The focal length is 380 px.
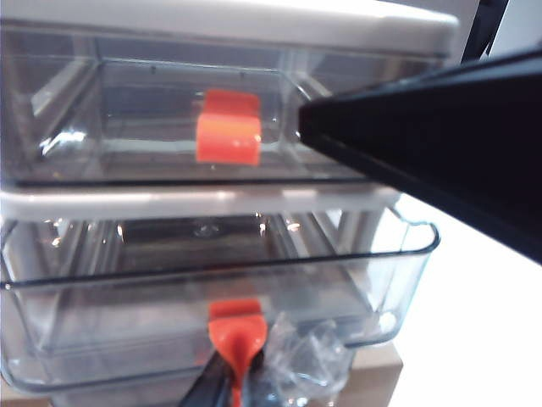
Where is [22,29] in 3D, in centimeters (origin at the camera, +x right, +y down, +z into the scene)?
(-5.7, -3.9, 8.6)

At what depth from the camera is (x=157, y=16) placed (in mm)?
89

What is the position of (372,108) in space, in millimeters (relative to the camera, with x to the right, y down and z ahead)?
(23, -23, 94)

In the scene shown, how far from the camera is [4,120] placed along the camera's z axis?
9.1cm

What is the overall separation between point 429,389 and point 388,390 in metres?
0.103

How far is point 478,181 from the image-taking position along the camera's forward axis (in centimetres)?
8.6

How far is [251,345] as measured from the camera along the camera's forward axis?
96 mm

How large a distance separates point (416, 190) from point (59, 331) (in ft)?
0.320

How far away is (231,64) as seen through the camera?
0.098 meters

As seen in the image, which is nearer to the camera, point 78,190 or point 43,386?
point 78,190

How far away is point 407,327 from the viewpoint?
0.353 meters

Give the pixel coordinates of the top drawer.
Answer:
(153, 111)

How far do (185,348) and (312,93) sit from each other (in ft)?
0.264

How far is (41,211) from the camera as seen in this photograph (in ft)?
0.281

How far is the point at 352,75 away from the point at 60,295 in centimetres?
9.7

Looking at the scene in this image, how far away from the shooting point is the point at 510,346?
347mm

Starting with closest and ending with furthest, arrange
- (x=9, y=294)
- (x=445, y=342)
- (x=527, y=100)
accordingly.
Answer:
(x=527, y=100) → (x=9, y=294) → (x=445, y=342)

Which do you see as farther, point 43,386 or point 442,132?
point 43,386
